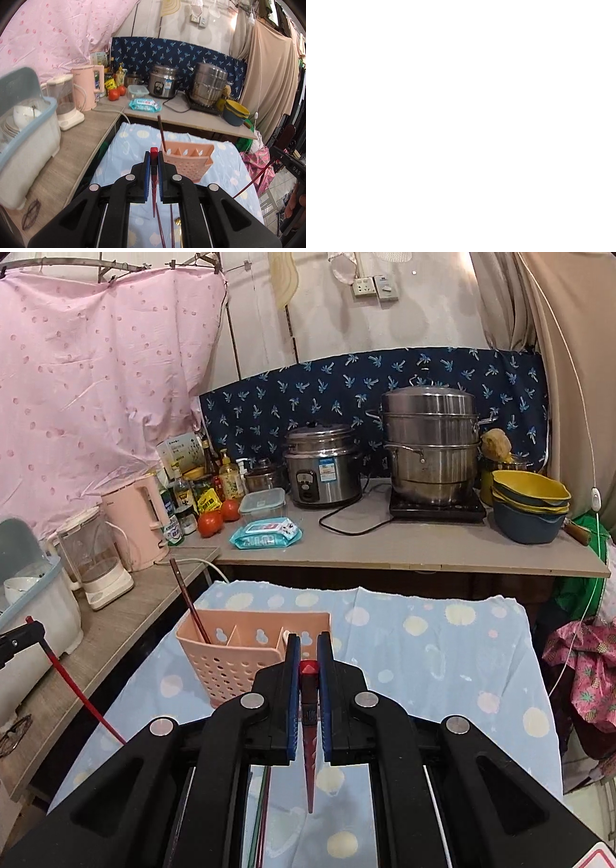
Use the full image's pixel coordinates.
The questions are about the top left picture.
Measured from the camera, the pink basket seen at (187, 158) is 29 cm away.
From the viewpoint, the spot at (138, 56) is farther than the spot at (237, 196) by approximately 72 cm.
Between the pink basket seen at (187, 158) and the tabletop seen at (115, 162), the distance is 26 cm.
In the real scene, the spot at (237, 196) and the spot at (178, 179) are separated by 48 cm, point to point.
